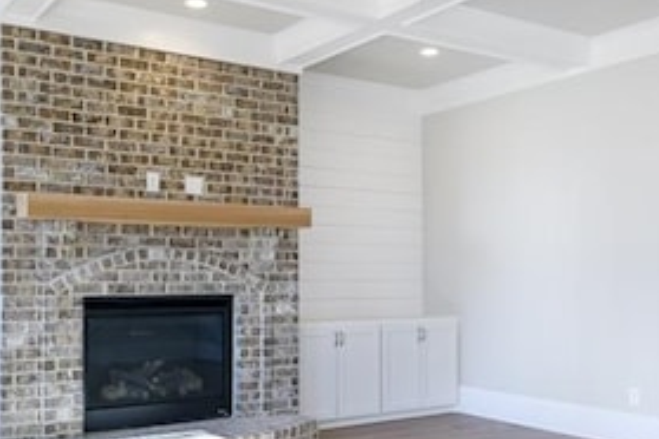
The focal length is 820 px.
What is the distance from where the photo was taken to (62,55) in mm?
5384

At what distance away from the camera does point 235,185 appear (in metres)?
6.04

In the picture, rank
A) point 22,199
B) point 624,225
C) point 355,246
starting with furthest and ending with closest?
point 355,246
point 624,225
point 22,199

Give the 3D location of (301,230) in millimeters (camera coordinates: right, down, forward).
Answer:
(-234, 99, 6746)

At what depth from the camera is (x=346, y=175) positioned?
7.23 meters

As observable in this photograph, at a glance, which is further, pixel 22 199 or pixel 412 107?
pixel 412 107

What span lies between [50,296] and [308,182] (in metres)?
2.53

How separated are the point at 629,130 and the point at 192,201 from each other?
125 inches

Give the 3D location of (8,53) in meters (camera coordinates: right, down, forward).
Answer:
(-2.01, -1.03, 5.21)

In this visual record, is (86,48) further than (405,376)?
No

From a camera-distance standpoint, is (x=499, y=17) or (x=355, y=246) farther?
(x=355, y=246)

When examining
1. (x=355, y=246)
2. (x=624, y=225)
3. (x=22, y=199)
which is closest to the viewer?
(x=22, y=199)

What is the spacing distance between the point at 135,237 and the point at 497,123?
322 centimetres

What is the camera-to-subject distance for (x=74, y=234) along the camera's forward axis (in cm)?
535

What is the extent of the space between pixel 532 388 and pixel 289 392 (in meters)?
2.00

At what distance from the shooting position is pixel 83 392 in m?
5.32

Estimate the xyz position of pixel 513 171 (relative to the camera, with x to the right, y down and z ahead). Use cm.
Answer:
(153, -39, 681)

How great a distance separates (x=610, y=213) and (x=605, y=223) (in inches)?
3.1

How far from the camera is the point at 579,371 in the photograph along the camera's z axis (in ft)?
20.2

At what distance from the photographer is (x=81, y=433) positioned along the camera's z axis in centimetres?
527

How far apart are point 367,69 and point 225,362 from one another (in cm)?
271

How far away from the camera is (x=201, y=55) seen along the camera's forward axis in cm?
590

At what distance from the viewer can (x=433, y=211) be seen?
7610 millimetres
